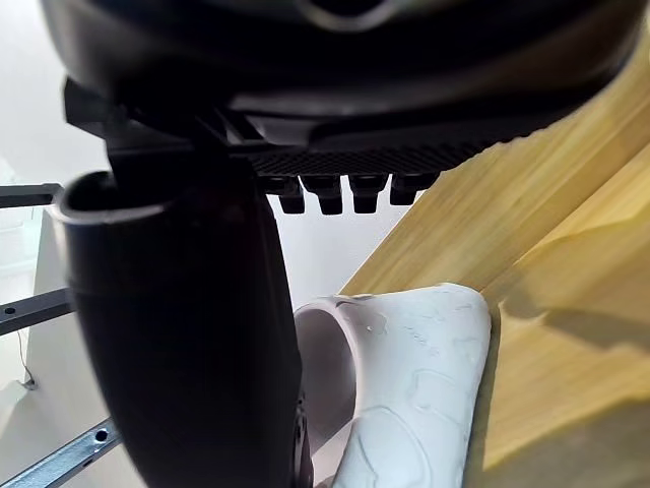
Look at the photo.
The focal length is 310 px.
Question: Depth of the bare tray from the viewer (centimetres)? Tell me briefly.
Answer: I can't see the bare tray here.

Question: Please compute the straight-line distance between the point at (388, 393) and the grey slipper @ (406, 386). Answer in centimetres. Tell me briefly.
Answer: Straight line: 0.7 cm.

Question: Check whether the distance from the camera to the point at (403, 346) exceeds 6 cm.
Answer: yes

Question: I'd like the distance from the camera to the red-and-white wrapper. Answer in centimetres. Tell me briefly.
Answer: This photo doesn't show any red-and-white wrapper.

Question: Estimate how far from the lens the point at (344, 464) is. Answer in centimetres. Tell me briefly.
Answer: It's roughly 8.7 cm from the lens.

